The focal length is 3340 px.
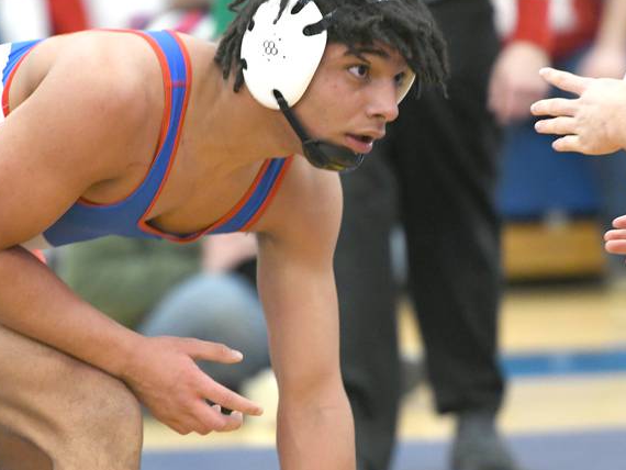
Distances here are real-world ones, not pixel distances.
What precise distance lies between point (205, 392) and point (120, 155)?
0.41 meters

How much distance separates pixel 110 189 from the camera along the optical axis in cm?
557

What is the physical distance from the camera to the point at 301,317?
5.96 metres

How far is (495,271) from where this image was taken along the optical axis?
29.3ft

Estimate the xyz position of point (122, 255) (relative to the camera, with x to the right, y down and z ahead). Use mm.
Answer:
(-626, 67, 10971)

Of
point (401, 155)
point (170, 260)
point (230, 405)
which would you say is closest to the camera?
point (230, 405)

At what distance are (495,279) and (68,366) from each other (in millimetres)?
3642

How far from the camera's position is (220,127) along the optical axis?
18.2ft

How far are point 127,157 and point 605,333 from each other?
8.16 meters

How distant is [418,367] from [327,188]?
552cm

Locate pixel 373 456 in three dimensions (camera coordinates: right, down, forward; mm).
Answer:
(153, 555, 8391)

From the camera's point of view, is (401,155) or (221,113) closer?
(221,113)

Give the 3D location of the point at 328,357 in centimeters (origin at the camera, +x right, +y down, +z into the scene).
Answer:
(3, 22, 602)

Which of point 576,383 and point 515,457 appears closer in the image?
point 515,457

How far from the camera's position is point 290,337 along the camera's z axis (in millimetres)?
5968

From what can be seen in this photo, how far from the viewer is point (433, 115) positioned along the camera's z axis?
858 cm

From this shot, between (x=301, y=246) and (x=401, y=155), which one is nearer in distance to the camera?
(x=301, y=246)

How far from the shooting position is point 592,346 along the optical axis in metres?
12.9

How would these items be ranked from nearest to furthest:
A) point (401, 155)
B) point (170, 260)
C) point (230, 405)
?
point (230, 405)
point (401, 155)
point (170, 260)

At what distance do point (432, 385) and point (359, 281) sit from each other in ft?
2.25

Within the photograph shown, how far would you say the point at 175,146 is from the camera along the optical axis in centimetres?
554

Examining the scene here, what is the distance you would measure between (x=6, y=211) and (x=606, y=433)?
4.88 meters

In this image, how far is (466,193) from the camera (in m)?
8.82
